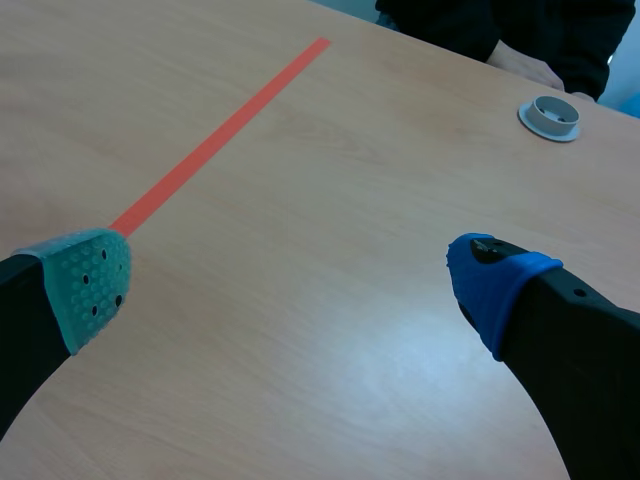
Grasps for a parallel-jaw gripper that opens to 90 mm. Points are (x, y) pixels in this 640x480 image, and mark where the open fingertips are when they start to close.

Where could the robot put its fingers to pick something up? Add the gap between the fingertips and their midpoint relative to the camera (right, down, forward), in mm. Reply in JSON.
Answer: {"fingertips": [[521, 104], [579, 134]], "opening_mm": 81, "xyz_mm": [290, -154, 502]}

